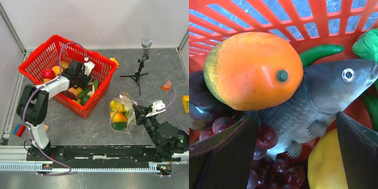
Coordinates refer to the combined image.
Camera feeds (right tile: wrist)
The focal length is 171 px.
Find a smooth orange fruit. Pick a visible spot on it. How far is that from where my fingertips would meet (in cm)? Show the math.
Where the fingertips would meet: at (297, 116), depth ≈ 14.9 cm
Smooth orange fruit: at (252, 71), depth ≈ 10.8 cm
Ahead = object depth - fingertip depth = 10.8 - 14.9 = -4.1 cm
Right of the fingertips ≈ -2.8 cm
Down from the fingertips ≈ -3.4 cm
Straight-line distance = √(ahead² + right² + down²) = √((-4.1)² + (-2.8)² + (-3.4)²) = 6.0 cm
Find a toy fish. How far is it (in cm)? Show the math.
Location: (319, 99)
Opposite edges: (275, 132), (369, 60)
Span in pixels = √((369 - 275)² + (132 - 60)²) = 118 px
Real span ≈ 9.8 cm
Depth = focal length × real span / span in pixels = 171 × 9.8 / 118 = 14.2 cm
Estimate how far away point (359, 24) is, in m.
0.134
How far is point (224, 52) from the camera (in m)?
0.112
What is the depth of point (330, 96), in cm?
13.3
